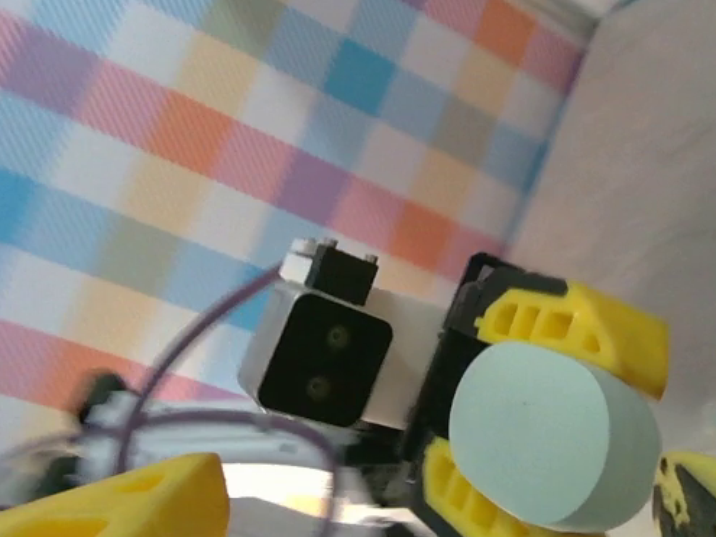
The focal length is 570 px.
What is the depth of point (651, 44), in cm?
71.1
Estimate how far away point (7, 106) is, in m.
0.688
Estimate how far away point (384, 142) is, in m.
0.837
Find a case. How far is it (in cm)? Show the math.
Location: (553, 433)
Edges: (523, 522), (583, 361)
Apparent size = sqrt((583 - 523)^2 + (522 - 361)^2) = 172 px
Real size ≈ 4.0 cm
Distance = focal length * real size / apparent size = 570 * 4.0 / 172 = 13.3 cm
